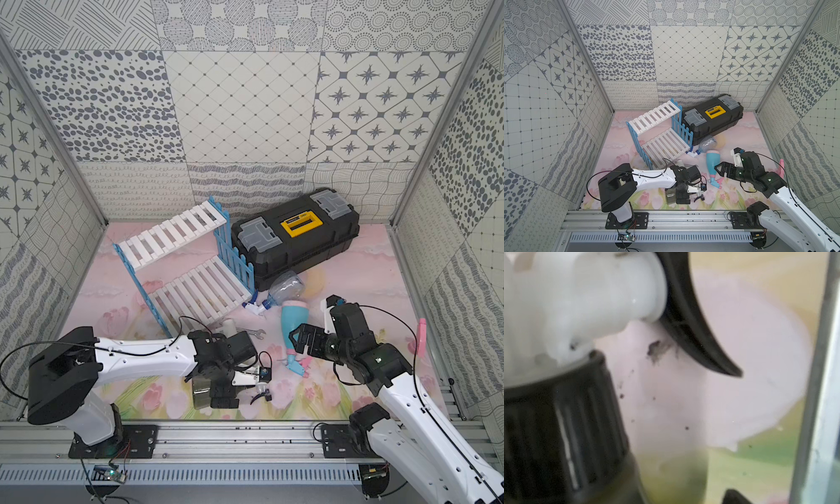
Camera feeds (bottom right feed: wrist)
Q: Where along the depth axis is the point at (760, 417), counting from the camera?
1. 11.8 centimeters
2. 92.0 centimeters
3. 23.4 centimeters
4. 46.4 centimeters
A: 1
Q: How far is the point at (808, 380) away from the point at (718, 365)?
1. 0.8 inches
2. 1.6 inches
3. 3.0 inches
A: 2
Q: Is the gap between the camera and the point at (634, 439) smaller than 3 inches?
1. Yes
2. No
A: 2
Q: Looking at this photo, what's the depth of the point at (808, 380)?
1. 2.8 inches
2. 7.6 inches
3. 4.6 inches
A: 3
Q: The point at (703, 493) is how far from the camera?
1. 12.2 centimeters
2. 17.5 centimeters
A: 1
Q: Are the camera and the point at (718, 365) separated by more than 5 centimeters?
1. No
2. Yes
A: 2
